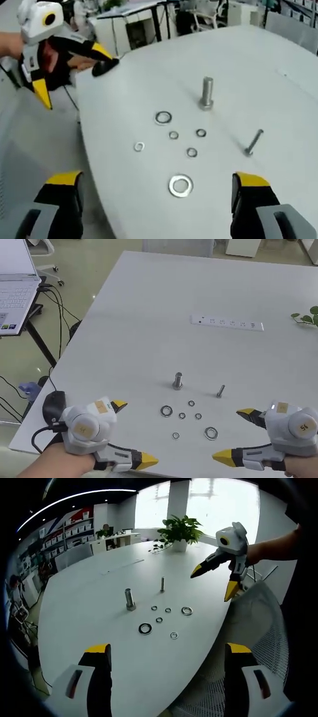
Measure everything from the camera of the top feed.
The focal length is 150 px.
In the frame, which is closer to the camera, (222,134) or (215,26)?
(222,134)

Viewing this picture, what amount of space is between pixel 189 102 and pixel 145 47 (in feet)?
1.22

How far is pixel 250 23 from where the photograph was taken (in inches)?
95.88

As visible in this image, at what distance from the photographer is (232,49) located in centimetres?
48.2

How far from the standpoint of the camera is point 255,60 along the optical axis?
41.4cm

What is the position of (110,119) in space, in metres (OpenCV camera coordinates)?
(-0.099, 0.001, 0.303)

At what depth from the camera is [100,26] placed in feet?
5.38

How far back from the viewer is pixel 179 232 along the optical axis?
0.15m

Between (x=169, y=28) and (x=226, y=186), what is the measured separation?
7.690 ft

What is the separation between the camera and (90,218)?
6.79 inches

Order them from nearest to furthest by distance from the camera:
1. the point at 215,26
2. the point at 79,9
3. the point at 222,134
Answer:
the point at 222,134
the point at 215,26
the point at 79,9

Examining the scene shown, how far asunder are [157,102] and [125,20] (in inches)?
73.73

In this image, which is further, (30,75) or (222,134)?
(222,134)

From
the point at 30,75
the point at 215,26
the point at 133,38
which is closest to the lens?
the point at 30,75

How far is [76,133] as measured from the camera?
11.86 inches

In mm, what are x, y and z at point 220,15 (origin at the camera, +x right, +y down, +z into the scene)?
(1503, -2390, 2690)

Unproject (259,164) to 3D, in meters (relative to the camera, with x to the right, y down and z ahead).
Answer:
(0.161, 0.073, 0.195)

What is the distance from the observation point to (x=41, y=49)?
0.17m

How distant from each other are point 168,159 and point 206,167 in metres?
0.06

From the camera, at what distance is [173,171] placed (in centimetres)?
21.4

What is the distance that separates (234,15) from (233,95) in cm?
338.5

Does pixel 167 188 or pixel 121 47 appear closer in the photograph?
pixel 167 188

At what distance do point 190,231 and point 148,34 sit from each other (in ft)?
8.02
